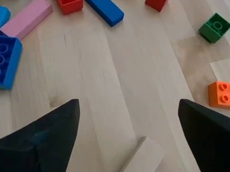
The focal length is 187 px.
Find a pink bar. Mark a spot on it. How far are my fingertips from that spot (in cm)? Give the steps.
Where the fingertips would meet: at (130, 109), depth ≈ 10.9 cm
Pink bar: at (27, 18), depth ≈ 25.4 cm
Ahead = object depth − fingertip depth = 25.4 − 10.9 = 14.5 cm
Right of the fingertips ≈ -12.8 cm
Down from the fingertips ≈ -10.0 cm
Straight-line distance = √(ahead² + right² + down²) = √(14.5² + (-12.8)² + (-10.0)²) = 21.8 cm
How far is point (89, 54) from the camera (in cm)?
26.1
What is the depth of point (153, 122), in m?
0.239
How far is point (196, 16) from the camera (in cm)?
30.4
